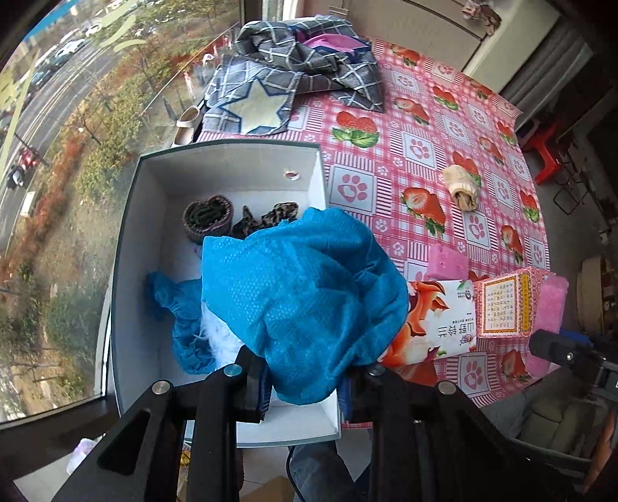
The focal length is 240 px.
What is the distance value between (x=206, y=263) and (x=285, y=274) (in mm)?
36

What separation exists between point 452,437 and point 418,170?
0.407 m

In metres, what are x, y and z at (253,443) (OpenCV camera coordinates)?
(-0.045, 0.157, 0.146)

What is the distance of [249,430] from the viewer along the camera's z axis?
169mm

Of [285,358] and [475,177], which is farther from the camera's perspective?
[475,177]

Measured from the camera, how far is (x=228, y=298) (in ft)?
0.258

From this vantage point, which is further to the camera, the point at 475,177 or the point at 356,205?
the point at 475,177

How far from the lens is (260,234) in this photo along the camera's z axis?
0.278ft

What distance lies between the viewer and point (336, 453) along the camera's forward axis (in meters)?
0.410

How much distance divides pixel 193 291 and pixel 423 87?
0.669 meters

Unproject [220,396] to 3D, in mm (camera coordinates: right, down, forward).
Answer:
(-27, 44, 60)

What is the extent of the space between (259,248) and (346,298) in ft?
0.109

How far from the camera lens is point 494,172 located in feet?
1.355

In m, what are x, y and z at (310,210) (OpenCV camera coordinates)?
(0.001, -0.016, 0.095)

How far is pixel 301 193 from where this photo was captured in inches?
12.55

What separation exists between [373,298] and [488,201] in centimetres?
46.6

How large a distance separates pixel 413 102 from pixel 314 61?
24.4 cm

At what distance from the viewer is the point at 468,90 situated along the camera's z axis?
46.7 centimetres

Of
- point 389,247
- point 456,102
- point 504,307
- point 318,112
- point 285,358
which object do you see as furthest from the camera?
point 456,102

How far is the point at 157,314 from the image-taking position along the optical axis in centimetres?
23.0

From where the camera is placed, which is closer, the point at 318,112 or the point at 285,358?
the point at 285,358

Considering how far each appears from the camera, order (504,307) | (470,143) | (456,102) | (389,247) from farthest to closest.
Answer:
(456,102), (470,143), (389,247), (504,307)

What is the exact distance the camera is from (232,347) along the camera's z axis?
0.687ft
